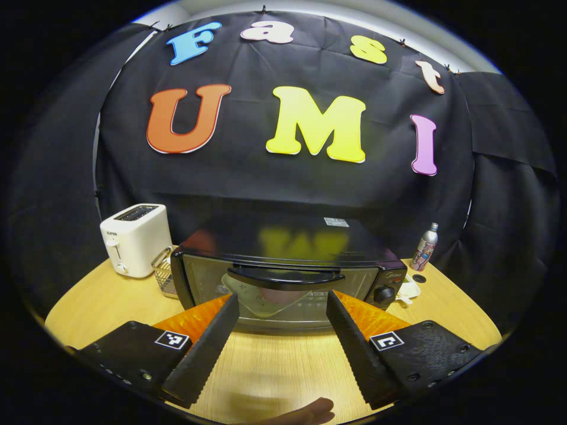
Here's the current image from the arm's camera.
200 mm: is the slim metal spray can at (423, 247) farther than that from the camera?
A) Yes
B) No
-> A
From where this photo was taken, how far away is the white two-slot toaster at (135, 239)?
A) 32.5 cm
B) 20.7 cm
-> A
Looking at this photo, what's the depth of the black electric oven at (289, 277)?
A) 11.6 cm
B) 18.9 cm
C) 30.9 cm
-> B
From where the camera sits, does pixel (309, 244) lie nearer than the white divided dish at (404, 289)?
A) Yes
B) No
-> A
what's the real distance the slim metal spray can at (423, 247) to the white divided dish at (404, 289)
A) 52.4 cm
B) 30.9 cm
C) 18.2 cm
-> C
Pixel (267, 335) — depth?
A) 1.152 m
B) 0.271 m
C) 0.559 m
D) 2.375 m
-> B
